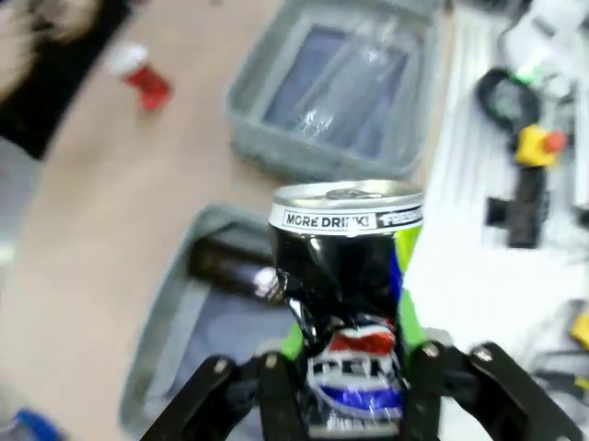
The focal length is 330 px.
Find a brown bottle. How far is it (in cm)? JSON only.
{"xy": [237, 270], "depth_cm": 35.6}
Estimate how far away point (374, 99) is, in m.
0.439
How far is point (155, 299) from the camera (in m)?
0.328
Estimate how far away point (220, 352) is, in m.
0.382
